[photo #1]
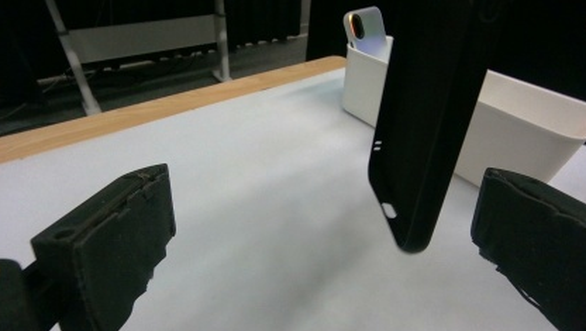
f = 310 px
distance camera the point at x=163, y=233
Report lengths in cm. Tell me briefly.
The point at x=163, y=233 is at a depth of 8.3 centimetres.

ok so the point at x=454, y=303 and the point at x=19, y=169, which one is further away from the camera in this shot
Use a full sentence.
As for the point at x=454, y=303 and the point at x=19, y=169, the farther away is the point at x=19, y=169.

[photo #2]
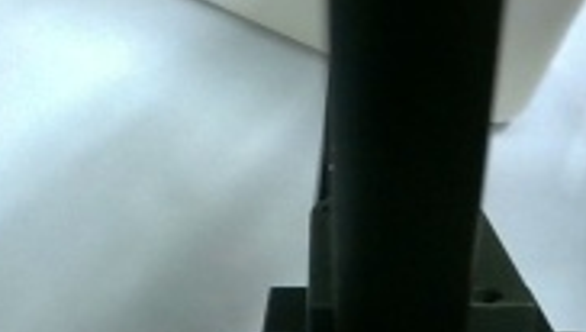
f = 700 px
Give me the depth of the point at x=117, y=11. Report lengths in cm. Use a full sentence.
From the lens, the point at x=117, y=11 is about 35.1 centimetres away.

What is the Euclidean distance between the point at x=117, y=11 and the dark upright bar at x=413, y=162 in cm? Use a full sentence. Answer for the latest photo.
The point at x=117, y=11 and the dark upright bar at x=413, y=162 sit about 31.6 centimetres from each other.

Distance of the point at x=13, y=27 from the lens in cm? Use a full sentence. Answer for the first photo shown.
From the look of it, the point at x=13, y=27 is 141.9 centimetres from the camera.

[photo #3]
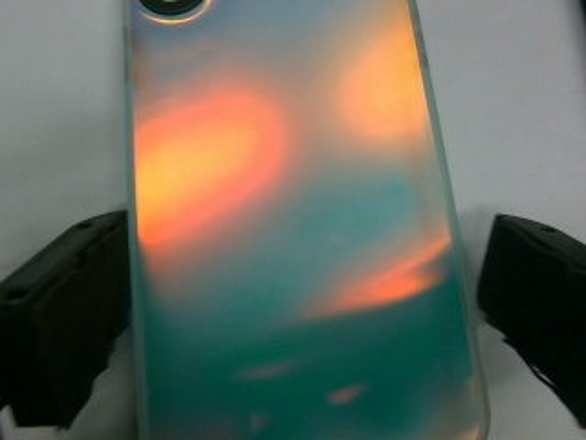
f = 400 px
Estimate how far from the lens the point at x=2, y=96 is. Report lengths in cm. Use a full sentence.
From the lens, the point at x=2, y=96 is about 10.1 centimetres away.

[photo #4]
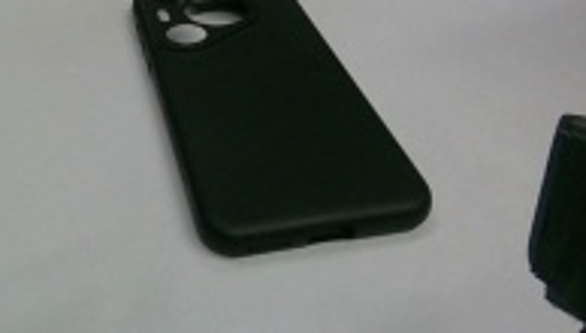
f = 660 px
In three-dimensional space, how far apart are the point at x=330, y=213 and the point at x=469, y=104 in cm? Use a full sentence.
The Euclidean distance from the point at x=330, y=213 to the point at x=469, y=104 measures 9.8 centimetres.

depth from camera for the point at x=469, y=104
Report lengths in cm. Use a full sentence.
The photo places the point at x=469, y=104 at a depth of 28.2 centimetres.

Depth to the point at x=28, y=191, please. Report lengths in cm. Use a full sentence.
Looking through the camera, the point at x=28, y=191 is about 21.7 centimetres away.

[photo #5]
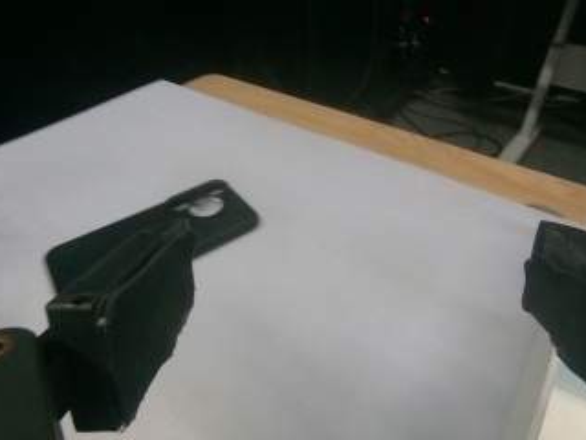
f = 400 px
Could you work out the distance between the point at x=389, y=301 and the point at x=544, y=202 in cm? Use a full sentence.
The distance from the point at x=389, y=301 to the point at x=544, y=202 is 22.0 centimetres.

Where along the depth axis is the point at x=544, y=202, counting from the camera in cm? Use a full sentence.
The camera sees the point at x=544, y=202 at a depth of 38.2 centimetres.

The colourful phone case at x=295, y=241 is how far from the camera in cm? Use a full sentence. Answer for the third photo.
The distance from the camera to the colourful phone case at x=295, y=241 is 8.6 centimetres.

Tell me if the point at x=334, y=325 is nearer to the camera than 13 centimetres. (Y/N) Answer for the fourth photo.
N

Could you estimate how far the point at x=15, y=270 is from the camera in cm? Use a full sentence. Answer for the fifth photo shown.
The point at x=15, y=270 appears at a camera distance of 33.6 centimetres.

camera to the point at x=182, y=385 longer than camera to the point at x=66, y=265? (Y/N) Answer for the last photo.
N

